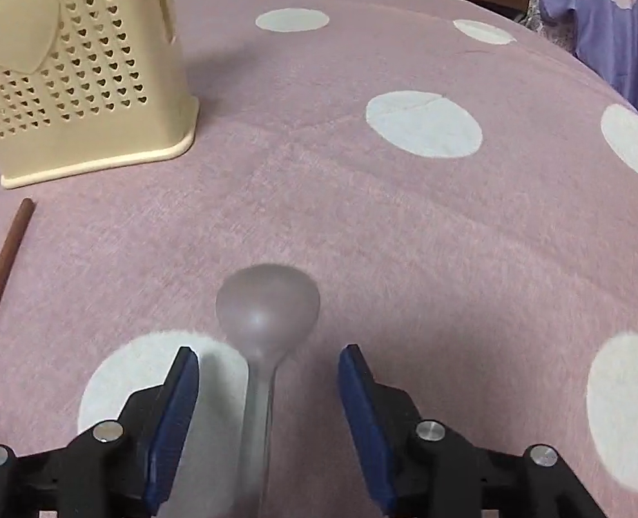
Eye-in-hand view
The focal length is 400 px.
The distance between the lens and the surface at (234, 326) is 0.137 m.
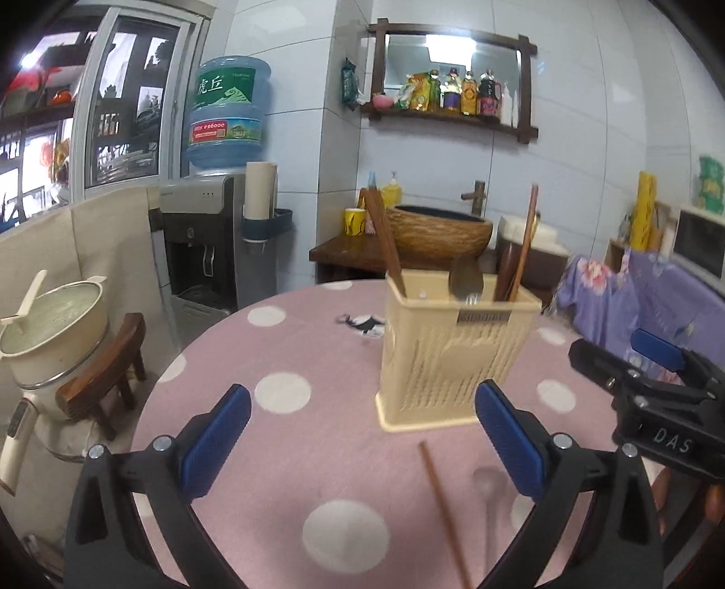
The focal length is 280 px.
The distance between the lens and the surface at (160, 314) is 0.835 m.
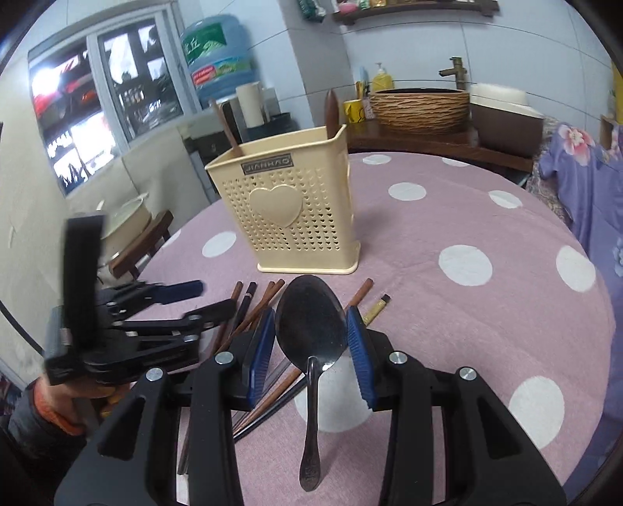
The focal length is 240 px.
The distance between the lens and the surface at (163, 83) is 0.797 m.
